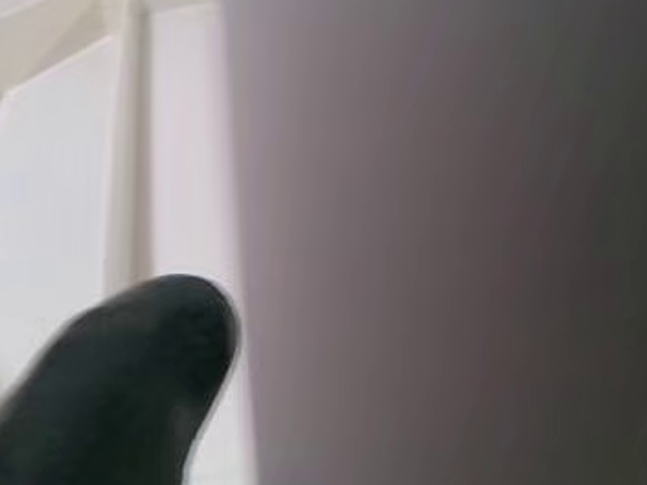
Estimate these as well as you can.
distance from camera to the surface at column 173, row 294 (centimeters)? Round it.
9 cm, roughly.
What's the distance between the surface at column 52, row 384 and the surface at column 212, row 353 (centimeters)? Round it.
It's about 2 cm.
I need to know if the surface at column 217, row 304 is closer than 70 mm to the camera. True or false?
False.
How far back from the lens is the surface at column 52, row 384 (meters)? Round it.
I'd say 0.07 m.
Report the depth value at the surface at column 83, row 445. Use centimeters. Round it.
I'd say 6 cm.
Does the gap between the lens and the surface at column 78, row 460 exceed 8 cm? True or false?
False.
